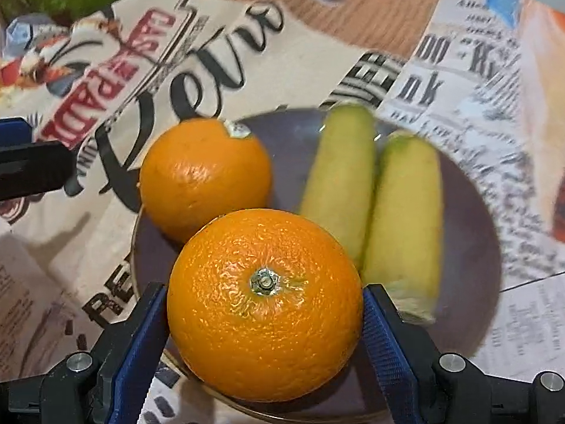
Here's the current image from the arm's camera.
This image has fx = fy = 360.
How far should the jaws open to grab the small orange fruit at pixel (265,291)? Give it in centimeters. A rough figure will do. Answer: 6 centimeters
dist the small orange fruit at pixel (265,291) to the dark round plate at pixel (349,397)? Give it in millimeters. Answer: 74 millimeters
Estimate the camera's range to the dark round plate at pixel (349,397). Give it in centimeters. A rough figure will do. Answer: 13 centimeters
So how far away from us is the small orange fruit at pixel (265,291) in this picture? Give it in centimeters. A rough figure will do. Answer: 10 centimeters
